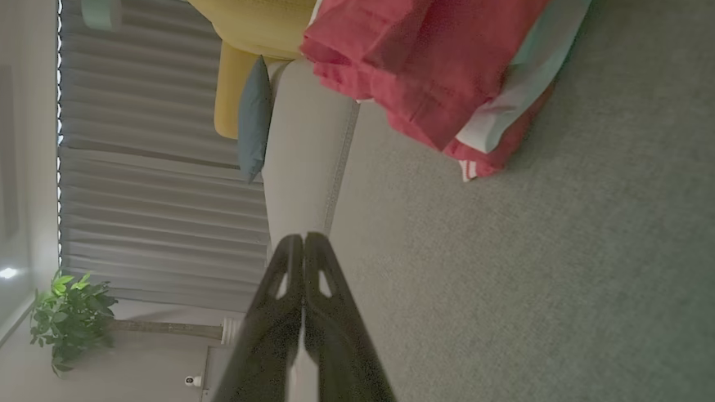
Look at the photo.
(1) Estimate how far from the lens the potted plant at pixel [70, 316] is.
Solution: 299.8 centimeters
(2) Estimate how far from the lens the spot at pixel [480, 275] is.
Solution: 19.7 centimeters
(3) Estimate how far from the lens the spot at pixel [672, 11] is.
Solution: 13.7 centimeters
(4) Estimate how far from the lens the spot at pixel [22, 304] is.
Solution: 332.2 centimeters
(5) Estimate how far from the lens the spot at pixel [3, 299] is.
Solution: 306.2 centimeters
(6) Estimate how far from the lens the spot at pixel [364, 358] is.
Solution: 6.9 centimeters
